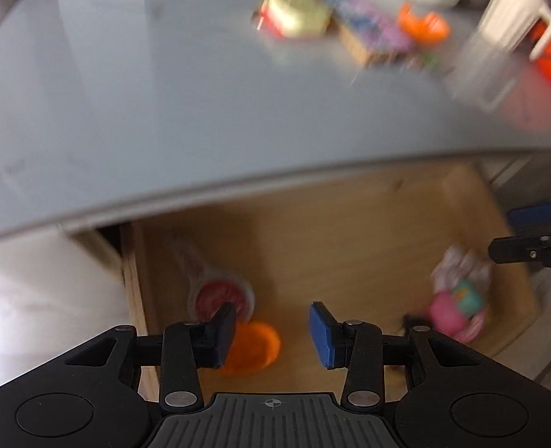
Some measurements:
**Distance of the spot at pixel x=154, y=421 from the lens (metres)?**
About 0.052 m

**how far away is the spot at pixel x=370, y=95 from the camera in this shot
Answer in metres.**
About 0.194 m

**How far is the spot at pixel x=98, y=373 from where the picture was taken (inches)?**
About 2.4 in

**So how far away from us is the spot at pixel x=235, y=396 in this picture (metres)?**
About 0.060 m

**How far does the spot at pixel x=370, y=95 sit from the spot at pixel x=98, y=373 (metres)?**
About 0.213 m

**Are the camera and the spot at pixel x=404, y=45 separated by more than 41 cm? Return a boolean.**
False

